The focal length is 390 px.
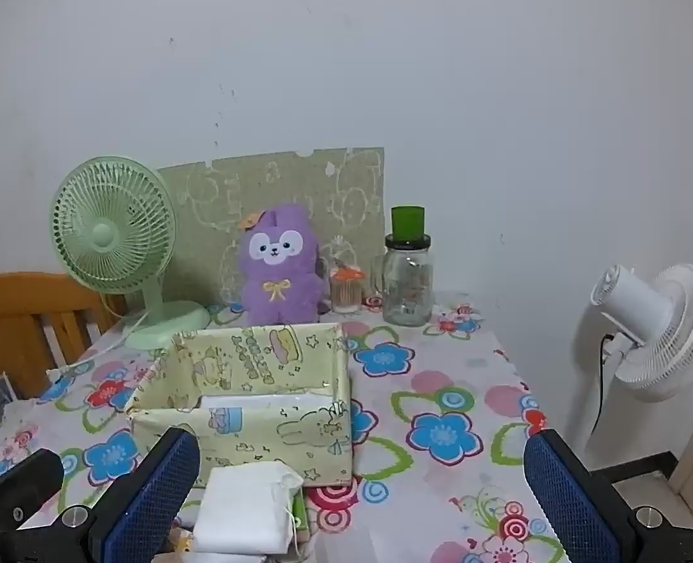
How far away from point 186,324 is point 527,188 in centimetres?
67.6

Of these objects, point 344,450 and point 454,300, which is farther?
point 454,300

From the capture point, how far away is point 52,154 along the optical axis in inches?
25.57

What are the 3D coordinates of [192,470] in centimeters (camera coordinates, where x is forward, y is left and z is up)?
(9.8, 4.5, -5.3)

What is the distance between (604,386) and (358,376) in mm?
529

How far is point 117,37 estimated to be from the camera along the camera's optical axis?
0.58m

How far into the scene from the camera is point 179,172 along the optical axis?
0.68 meters

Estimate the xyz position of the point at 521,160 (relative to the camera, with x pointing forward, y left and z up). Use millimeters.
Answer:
(666, -327, 235)

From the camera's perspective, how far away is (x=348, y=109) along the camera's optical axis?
648 mm

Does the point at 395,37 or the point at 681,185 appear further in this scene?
the point at 681,185

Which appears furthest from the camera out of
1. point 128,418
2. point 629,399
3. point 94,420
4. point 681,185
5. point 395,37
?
point 629,399

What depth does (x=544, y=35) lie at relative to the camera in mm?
574

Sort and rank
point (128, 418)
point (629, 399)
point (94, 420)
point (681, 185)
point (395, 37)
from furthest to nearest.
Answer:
point (629, 399)
point (681, 185)
point (395, 37)
point (94, 420)
point (128, 418)

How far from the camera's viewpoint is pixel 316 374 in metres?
0.44

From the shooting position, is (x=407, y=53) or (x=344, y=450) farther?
(x=407, y=53)

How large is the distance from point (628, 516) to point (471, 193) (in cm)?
69.2

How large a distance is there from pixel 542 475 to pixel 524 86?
2.401ft

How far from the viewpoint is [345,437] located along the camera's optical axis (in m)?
0.30

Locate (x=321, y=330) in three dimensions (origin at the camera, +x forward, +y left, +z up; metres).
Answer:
(0.428, 0.028, -0.054)

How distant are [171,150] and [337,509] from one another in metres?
0.67

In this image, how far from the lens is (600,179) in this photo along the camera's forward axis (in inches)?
26.18

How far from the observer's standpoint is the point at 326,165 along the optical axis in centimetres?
68.3

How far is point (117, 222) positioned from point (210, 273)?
27.7cm
